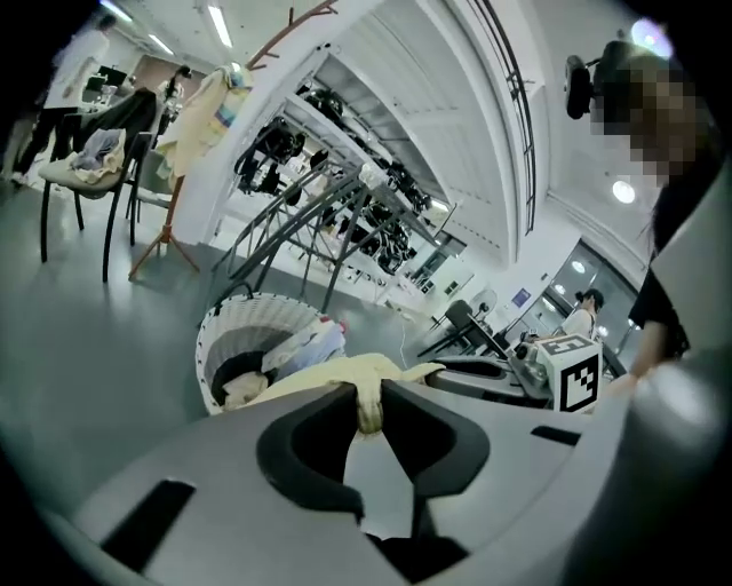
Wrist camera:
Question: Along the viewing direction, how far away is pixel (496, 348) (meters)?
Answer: 1.39 meters

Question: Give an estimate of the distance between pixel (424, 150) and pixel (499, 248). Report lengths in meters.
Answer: 4.12 meters

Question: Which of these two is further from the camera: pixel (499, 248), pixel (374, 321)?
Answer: pixel (499, 248)

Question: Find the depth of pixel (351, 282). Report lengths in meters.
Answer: 2.66 meters

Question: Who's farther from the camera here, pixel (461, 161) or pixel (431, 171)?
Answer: pixel (461, 161)

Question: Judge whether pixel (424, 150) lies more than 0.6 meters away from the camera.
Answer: yes

